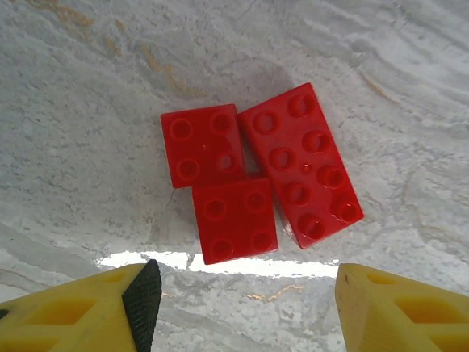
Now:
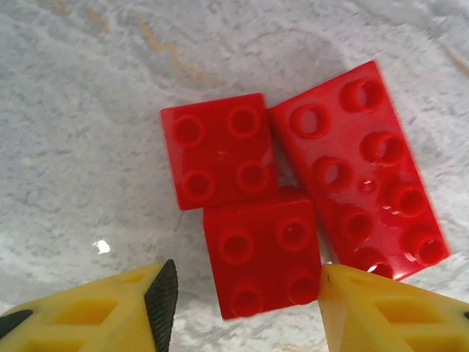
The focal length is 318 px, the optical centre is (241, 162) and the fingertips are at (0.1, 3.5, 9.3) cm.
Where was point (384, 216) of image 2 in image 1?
[318, 189]
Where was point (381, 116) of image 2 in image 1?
[315, 120]
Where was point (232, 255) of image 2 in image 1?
[212, 219]
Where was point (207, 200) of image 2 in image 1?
[194, 180]
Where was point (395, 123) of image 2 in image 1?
[324, 125]
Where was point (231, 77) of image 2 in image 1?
[211, 91]
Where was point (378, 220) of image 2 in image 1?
[313, 191]
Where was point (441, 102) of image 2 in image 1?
[360, 112]
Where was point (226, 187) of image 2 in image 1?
[208, 170]
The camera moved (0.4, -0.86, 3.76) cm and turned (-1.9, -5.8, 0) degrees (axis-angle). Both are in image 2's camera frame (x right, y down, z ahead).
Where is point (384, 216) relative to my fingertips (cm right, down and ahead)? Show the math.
In image 1: (318, 189)
Lens distortion: small
Without the rotation = (318, 189) rotated by (1.9, 5.8, 0) degrees = (353, 179)
Parallax in y = 179 - 216 = -37 px
Pixels from centre = 179 - 162 = 17 px
Depth = (focal length · move down - pixels from centre · move ahead) / parallax = (318 · (-0.86) - 17 · 3.76) / (-37) = (-273.48 - 63.92) / (-37) = -337.4 / (-37) = 9.1 cm
Right of the camera = (x - centre x) · depth / focal length = (384 - 241) · 9.1 / 318 = 4.1 cm
Down from the camera = (y - centre y) · depth / focal length = (216 - 162) · 9.1 / 318 = 1.5 cm
Offset = (right, down, depth) - fingertips = (4.1, 1.5, 9.1) - (0.1, 3.5, 9.3) = (4.0, -2.0, -0.2) cm
Would the fingertips close on that exact spot? maybe
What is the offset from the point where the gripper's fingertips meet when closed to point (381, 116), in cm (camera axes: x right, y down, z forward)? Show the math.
In image 1: (315, 120)
Lens distortion: small
Without the rotation = (315, 120) rotated by (1.9, 5.8, 0) degrees = (350, 108)
Parallax in x = 350 - 381 = -31 px
Pixels from centre = 350 - 241 = 109 px
Depth = (focal length · move right - pixels from centre · move ahead) / parallax = (318 · 0.4 - 109 · 3.76) / (-31) = (127.2 - 409.84) / (-31) = -282.64 / (-31) = 9.1 cm
Right of the camera = (x - centre x) · depth / focal length = (381 - 241) · 9.1 / 318 = 4.0 cm
Down from the camera = (y - centre y) · depth / focal length = (116 - 162) · 9.1 / 318 = -1.3 cm
Offset = (right, down, depth) - fingertips = (4.0, -1.3, 9.1) - (0.1, 3.5, 9.3) = (3.9, -4.8, -0.2) cm
Would the fingertips close on that exact spot? no
